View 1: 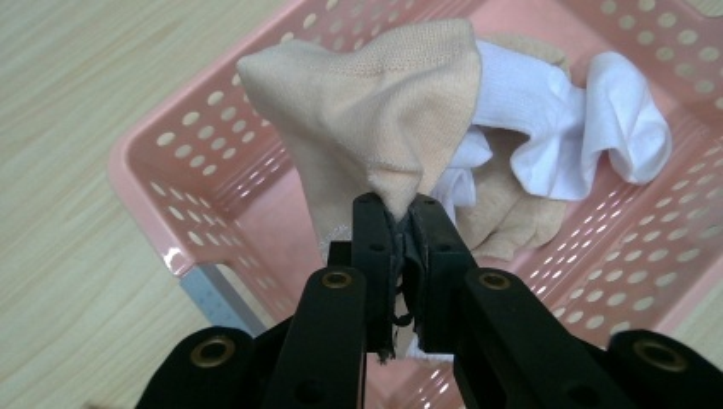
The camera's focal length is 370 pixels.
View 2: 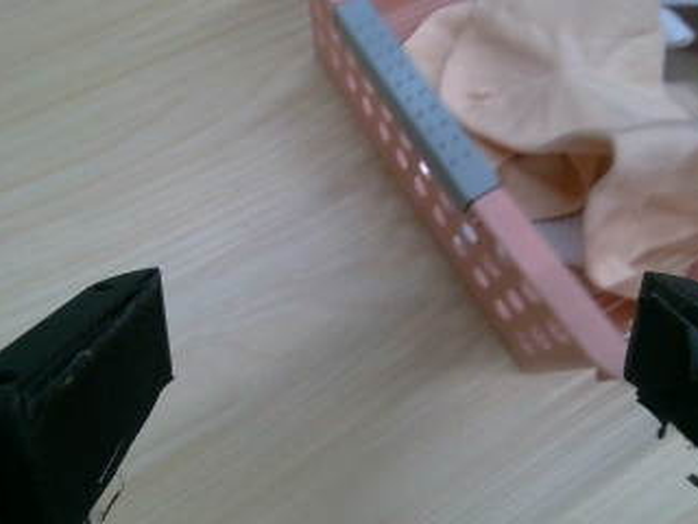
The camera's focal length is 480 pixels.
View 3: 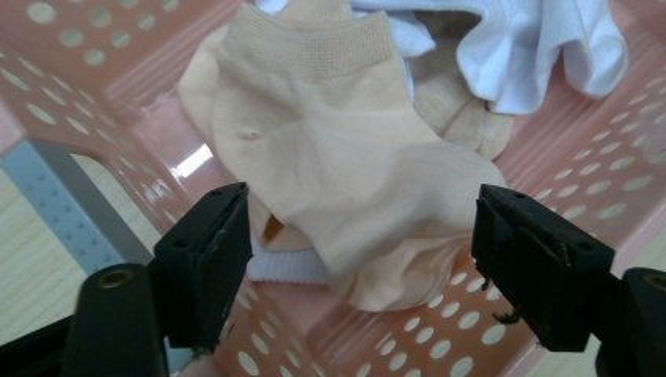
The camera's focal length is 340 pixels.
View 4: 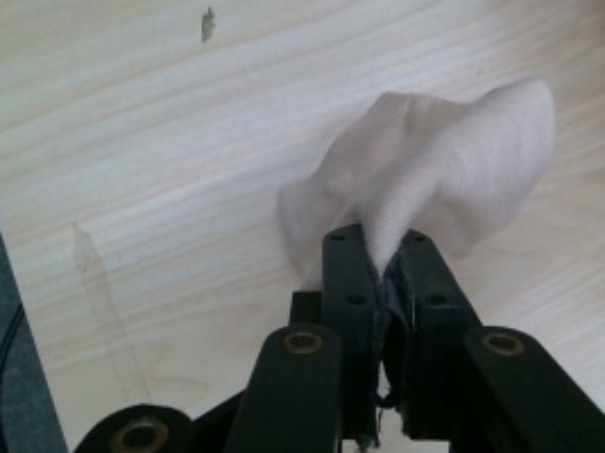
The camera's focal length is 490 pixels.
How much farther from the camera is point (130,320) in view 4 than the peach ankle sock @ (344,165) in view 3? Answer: 3 inches
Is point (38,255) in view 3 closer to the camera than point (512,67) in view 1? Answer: yes
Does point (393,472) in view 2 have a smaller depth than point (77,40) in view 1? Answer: yes
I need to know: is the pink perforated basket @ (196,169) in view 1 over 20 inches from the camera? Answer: no
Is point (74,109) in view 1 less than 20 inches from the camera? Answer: yes
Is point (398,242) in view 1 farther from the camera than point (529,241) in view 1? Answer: no
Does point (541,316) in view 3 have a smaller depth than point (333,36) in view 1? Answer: yes
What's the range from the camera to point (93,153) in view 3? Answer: ~5 inches
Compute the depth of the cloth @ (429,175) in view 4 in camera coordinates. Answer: ~5 inches
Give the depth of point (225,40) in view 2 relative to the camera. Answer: ~10 inches
